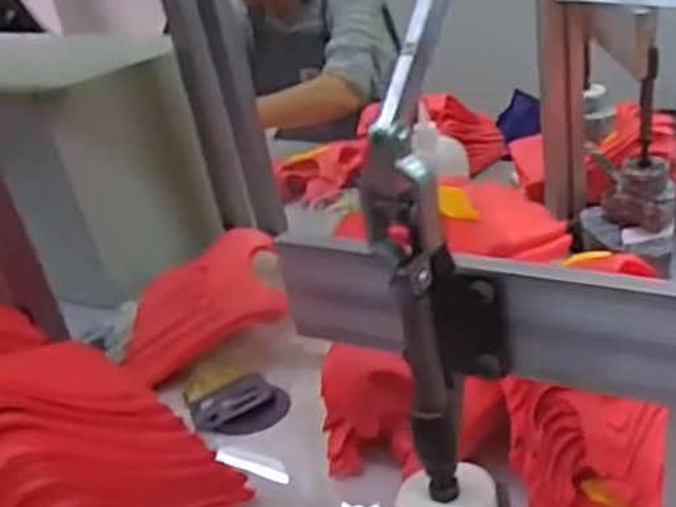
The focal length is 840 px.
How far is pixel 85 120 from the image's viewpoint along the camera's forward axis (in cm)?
112.2

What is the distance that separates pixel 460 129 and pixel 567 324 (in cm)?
108.7

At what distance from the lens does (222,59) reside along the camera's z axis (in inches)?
45.28

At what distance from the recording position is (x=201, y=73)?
1174 mm

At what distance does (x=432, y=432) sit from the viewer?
40.5 cm

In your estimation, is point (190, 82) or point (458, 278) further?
point (190, 82)

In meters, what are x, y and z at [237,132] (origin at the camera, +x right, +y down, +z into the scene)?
(-0.122, -0.152, 1.168)

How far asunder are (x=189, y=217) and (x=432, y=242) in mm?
942

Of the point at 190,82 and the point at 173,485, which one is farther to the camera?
the point at 190,82

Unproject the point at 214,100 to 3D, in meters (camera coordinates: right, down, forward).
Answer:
(-0.150, -0.192, 1.176)

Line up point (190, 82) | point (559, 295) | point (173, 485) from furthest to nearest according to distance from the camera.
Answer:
point (190, 82) > point (173, 485) > point (559, 295)

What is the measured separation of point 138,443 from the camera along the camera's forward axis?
717 millimetres

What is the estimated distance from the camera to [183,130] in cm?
127.0

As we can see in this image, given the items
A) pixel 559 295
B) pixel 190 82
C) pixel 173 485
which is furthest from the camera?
pixel 190 82

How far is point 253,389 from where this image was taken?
912mm

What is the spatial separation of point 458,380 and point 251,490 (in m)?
0.414

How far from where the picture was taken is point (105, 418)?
703mm

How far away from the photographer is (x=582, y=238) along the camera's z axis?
1.063 meters

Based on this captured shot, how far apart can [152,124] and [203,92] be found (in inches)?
3.50

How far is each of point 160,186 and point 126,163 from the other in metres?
0.068

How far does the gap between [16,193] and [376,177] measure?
68.6 cm

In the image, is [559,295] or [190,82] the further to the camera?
[190,82]

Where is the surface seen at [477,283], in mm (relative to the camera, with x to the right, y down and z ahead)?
(66, 14, 394)
